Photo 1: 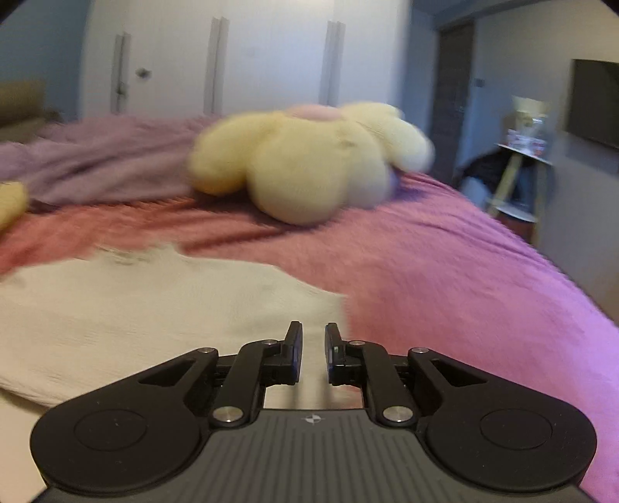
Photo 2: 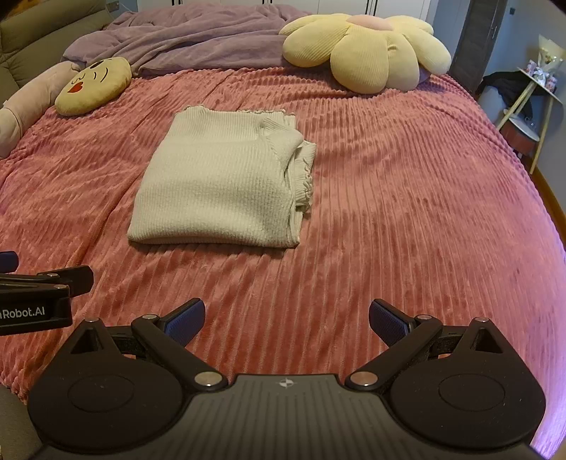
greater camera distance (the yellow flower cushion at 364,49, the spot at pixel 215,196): The yellow flower cushion at 364,49
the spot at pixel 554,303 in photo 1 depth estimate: 11.4 inches
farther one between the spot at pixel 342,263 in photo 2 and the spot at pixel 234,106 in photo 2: The spot at pixel 234,106 in photo 2
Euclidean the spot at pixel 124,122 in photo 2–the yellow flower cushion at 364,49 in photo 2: 22.9 inches
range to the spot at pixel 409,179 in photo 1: 30.8 inches
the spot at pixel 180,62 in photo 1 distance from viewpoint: 60.8 inches
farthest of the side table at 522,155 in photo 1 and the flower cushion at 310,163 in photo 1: The side table
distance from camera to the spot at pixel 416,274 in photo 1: 12.9 inches
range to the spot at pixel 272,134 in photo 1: 17.9 inches
